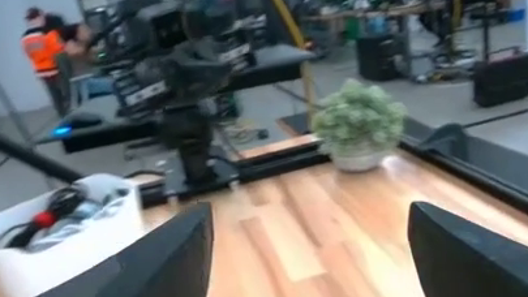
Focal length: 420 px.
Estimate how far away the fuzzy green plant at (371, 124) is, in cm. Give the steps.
Real size ≈ 13.0 cm
Opposite edges: (319, 110), (400, 133)
Size in the image = √((400 − 319)² + (133 − 110)²) = 84 px
Distance from the camera = focal length × real size ÷ size in the image = 420 × 13.0 ÷ 84 = 65.0 cm
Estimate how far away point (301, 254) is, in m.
0.507
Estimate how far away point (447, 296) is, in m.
0.087
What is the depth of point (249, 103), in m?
4.155
